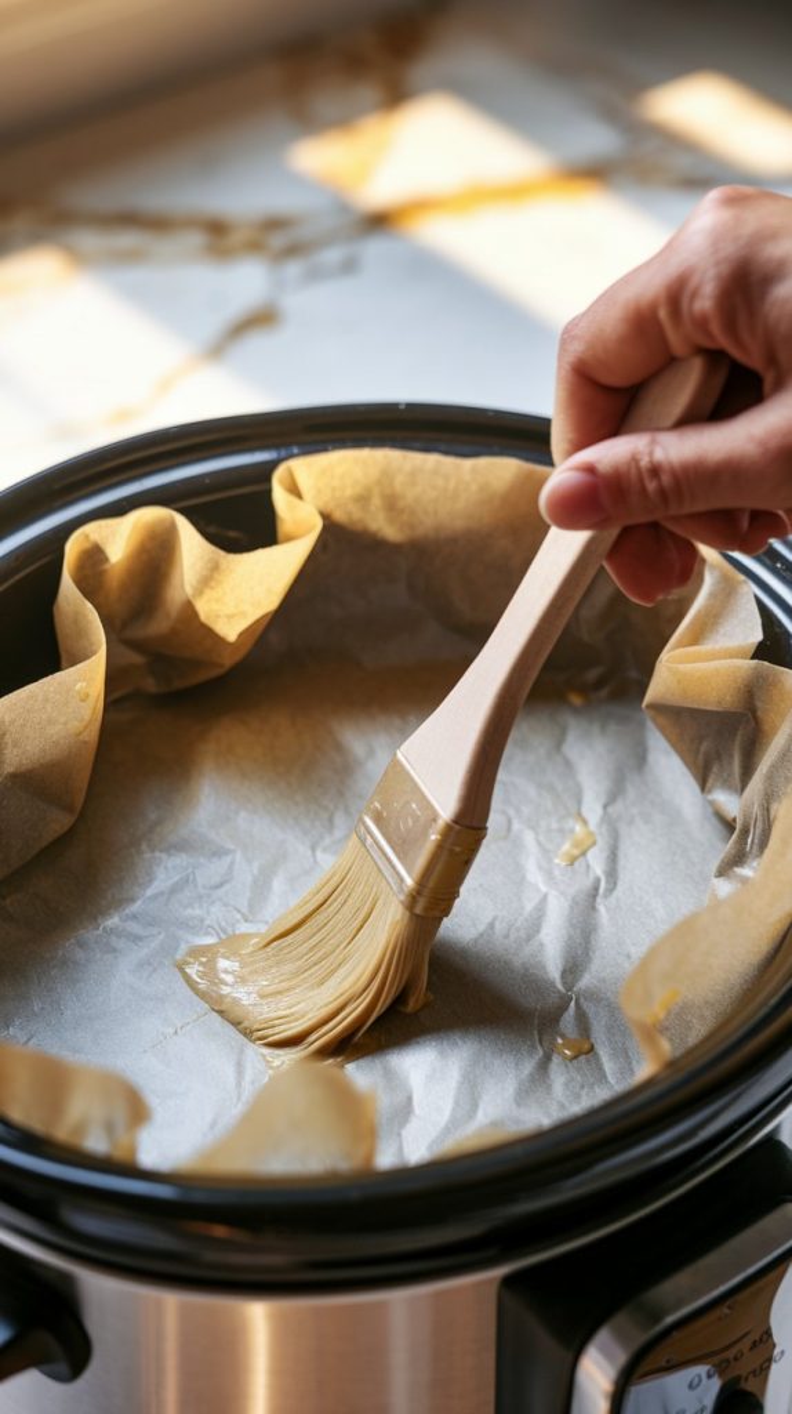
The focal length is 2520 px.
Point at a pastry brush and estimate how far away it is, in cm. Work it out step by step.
Pixel: (422, 808)
Edges: (269, 1046), (711, 355)
Span in the image = sqrt((711 - 269)**2 + (1046 - 355)**2) = 820 px
True span ~ 20.2 cm
Distance = focal length * true span / span in the image = 2520 * 20.2 / 820 = 62.1 cm
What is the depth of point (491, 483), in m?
0.70
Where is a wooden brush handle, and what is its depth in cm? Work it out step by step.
Pixel: (536, 622)
Edges: (433, 800), (701, 354)
Span in the image = sqrt((701 - 433)**2 + (800 - 354)**2) = 520 px
True span ~ 12.7 cm
Distance = focal length * true span / span in the image = 2520 * 12.7 / 520 = 61.5 cm
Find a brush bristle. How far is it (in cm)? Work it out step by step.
Pixel: (319, 961)
Edges: (215, 1010), (438, 920)
Span in the image = sqrt((438 - 215)**2 + (1010 - 920)**2) = 240 px
True span ~ 6.1 cm
Distance = focal length * true span / span in the image = 2520 * 6.1 / 240 = 64.0 cm
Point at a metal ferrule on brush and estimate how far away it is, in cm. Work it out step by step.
Pixel: (417, 843)
Edges: (382, 776), (449, 912)
Span in the image = sqrt((449 - 382)**2 + (912 - 776)**2) = 152 px
True span ~ 3.7 cm
Distance = focal length * true span / span in the image = 2520 * 3.7 / 152 = 61.3 cm
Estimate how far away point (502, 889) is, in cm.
67.3
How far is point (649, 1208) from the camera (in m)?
0.51
